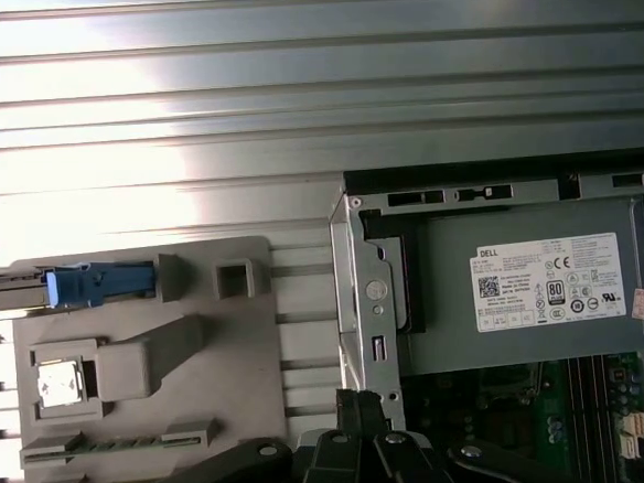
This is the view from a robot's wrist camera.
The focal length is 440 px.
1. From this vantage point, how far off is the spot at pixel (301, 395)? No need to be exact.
Depth: 37 cm.
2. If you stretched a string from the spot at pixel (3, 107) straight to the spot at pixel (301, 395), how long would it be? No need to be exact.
Best guess: 36 cm.
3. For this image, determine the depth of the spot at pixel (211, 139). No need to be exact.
38 cm.
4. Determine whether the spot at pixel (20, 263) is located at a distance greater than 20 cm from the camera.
yes
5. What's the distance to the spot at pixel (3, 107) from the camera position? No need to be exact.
Roughly 38 cm.
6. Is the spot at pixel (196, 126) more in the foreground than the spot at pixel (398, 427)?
no
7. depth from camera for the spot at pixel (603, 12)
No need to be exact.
Somewhere near 39 cm.
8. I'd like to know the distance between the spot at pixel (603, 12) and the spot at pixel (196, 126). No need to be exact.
I get 38 cm.
